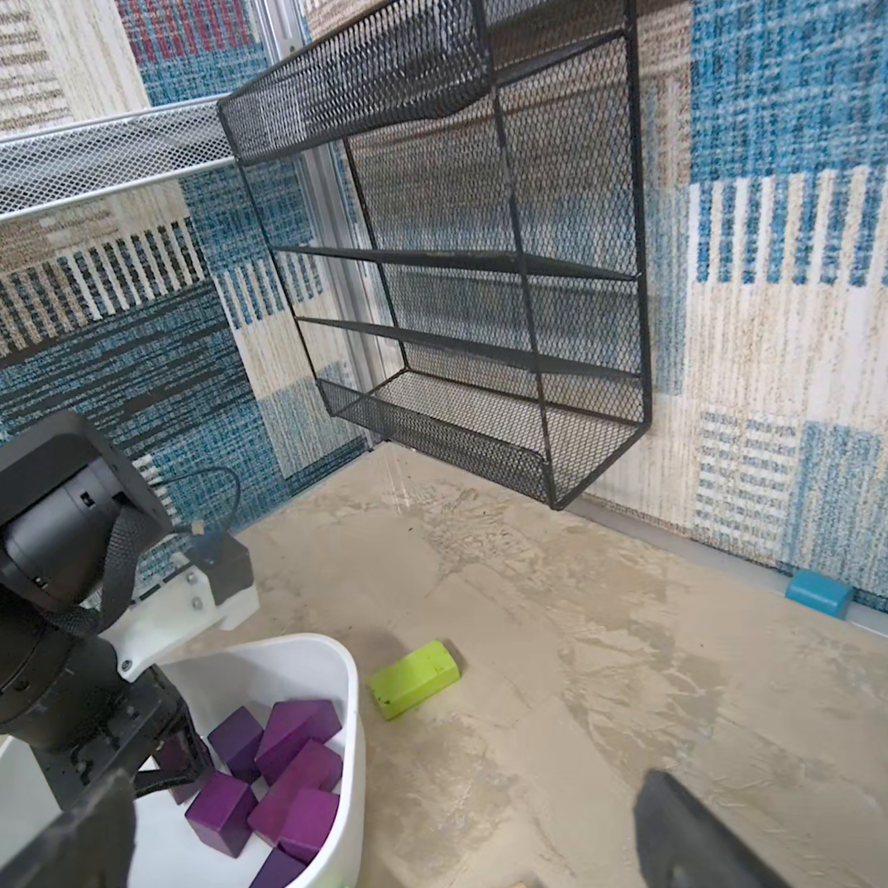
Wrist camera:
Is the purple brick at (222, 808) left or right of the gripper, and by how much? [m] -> About 0.100m left.
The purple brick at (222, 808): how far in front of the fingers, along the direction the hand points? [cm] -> About 15.5cm.
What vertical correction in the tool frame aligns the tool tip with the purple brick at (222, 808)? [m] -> You'd move 0.217m down.
